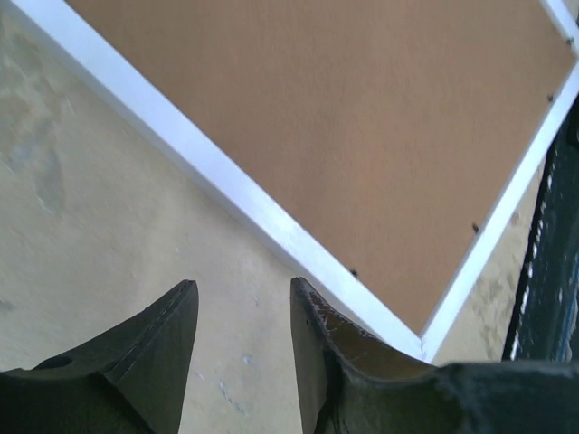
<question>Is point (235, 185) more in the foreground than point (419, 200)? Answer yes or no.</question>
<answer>Yes</answer>
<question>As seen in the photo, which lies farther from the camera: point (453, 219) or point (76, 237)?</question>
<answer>Point (453, 219) is more distant.</answer>
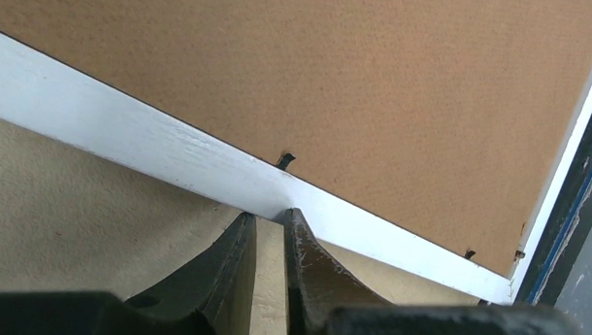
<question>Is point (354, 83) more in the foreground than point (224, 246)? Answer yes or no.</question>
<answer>No</answer>
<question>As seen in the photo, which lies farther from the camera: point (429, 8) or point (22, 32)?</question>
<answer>Point (429, 8) is more distant.</answer>
